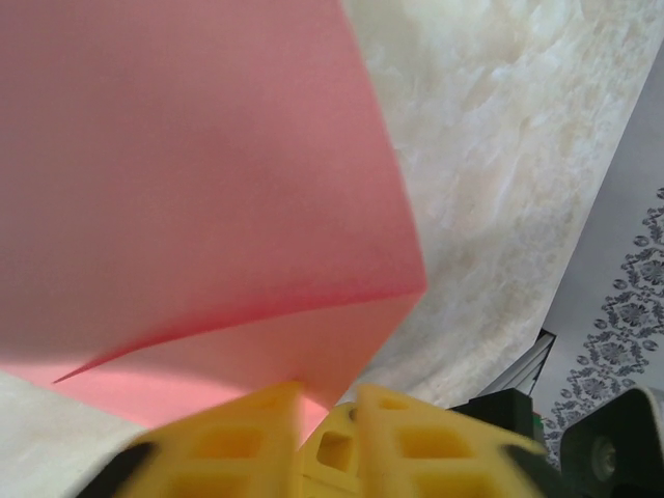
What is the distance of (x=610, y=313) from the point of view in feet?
1.74

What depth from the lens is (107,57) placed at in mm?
80

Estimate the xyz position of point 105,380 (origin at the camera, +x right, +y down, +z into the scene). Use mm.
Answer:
(-57, 33, 105)

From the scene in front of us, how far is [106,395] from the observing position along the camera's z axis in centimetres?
10.8

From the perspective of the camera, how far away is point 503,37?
0.593 feet

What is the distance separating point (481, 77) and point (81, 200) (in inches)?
6.65

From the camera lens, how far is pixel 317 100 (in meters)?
0.12

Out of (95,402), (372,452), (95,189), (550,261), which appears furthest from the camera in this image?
(550,261)

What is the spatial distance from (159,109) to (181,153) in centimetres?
1.1

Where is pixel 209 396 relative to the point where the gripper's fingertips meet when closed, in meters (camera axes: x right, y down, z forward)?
(-0.033, 0.006, 0.020)

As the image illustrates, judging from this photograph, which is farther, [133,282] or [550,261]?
[550,261]

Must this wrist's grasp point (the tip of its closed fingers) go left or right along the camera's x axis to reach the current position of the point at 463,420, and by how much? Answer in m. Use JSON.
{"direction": "right", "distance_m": 0.024}

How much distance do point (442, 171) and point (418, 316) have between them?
0.287 ft

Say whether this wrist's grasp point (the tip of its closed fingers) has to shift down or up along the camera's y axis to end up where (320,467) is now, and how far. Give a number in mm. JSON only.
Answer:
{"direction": "down", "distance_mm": 25}

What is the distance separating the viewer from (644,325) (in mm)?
507

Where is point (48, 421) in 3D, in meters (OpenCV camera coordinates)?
(-0.071, 0.044, 0.104)

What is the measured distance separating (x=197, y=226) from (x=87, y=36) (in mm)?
46

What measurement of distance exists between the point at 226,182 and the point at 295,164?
0.02 metres

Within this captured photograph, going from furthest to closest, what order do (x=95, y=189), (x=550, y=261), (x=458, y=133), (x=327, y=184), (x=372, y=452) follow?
(x=550, y=261), (x=458, y=133), (x=327, y=184), (x=95, y=189), (x=372, y=452)

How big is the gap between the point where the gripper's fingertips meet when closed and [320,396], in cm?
1.5

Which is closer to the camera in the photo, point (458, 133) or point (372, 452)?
point (372, 452)

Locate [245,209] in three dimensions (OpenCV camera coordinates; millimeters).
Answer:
(-22, -12, 113)

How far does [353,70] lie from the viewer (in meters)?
0.13

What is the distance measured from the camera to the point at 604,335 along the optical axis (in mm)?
541

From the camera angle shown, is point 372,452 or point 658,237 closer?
point 372,452

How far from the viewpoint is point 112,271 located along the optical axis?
9.5 cm

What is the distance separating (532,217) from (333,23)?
0.25m
